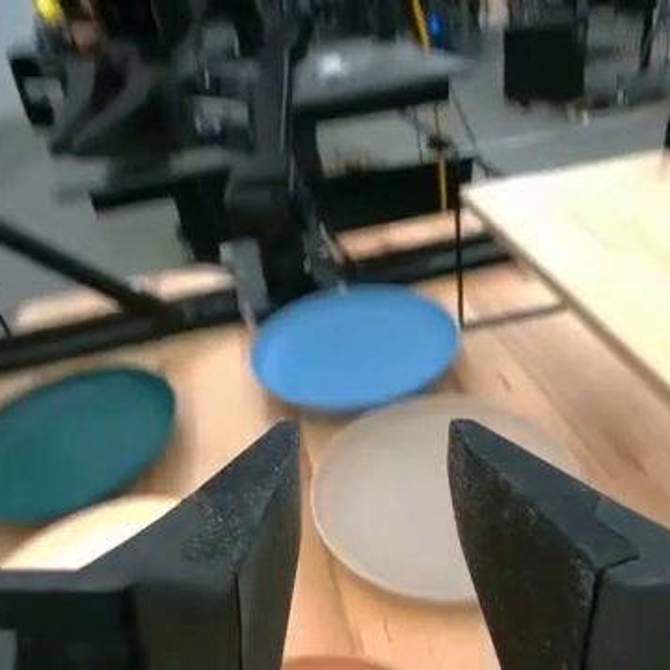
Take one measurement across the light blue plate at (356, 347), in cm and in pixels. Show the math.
Actual size ≈ 19.0 cm
Edge pixels: (253, 370), (456, 327)
Size in the image = √((456 − 253)² + (370 − 327)²) = 208 px
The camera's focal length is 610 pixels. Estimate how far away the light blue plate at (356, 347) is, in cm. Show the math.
Distance = focal length × actual size ÷ size in the image = 610 × 19.0 ÷ 208 = 55.7 cm
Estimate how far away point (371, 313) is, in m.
0.62
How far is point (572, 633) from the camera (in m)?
0.07
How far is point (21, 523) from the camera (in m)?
0.45
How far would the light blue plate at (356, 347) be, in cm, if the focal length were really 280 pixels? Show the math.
Distance = focal length × actual size ÷ size in the image = 280 × 19.0 ÷ 208 = 25.6 cm
